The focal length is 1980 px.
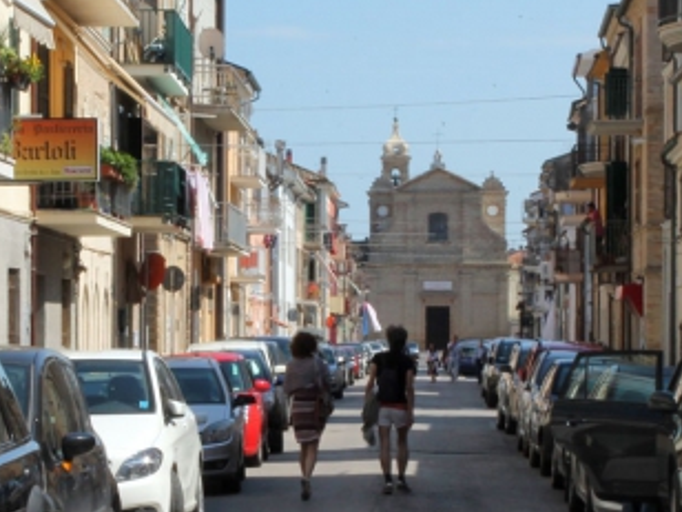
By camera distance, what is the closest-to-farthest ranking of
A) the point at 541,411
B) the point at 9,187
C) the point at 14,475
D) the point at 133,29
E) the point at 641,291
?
the point at 14,475, the point at 541,411, the point at 9,187, the point at 133,29, the point at 641,291

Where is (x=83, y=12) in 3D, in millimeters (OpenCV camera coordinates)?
(-4730, -4473, 36180)

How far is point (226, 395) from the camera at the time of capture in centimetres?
2242

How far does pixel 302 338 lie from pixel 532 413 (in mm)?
7263

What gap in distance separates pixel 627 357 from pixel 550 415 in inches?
47.1

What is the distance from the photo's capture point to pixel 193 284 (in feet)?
191

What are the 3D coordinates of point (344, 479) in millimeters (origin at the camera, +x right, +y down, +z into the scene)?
(43, 2747, 24253)

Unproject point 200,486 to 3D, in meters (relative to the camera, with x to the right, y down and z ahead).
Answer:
(-1.25, 2.06, 17.58)

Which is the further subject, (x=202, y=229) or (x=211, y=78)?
(x=211, y=78)

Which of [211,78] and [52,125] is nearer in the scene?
[52,125]

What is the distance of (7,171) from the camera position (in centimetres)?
2686

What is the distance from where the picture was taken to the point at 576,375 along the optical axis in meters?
24.3

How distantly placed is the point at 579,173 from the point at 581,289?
8125 mm

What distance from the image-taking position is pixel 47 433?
11701 mm

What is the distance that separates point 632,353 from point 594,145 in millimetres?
51508

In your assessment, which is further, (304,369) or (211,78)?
(211,78)

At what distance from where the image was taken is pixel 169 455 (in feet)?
51.1

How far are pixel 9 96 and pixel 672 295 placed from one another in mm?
24398

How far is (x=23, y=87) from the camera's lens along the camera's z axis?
87.2 ft

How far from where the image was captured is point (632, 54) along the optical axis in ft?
205

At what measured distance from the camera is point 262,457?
2818cm

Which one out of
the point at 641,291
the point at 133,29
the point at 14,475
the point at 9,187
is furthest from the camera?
the point at 641,291

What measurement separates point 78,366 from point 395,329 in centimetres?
532
